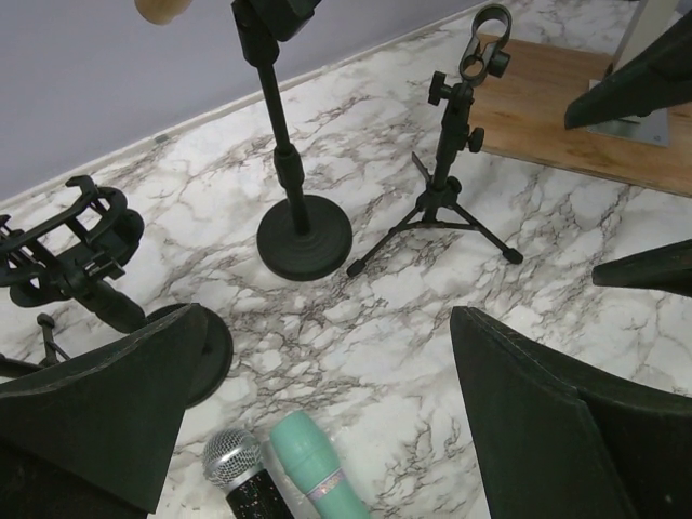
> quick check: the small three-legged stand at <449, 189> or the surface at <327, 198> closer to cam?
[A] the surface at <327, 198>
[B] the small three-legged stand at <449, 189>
B
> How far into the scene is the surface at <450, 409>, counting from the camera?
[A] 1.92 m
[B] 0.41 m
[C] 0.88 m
B
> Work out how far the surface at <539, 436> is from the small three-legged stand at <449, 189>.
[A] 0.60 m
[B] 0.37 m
B
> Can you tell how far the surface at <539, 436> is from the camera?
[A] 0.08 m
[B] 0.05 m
A
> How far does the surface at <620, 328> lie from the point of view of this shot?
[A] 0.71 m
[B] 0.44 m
B
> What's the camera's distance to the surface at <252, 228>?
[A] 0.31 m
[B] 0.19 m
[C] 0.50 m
C
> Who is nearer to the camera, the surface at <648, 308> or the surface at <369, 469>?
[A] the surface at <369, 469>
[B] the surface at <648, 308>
A
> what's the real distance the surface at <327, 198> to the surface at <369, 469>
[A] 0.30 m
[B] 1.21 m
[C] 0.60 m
A
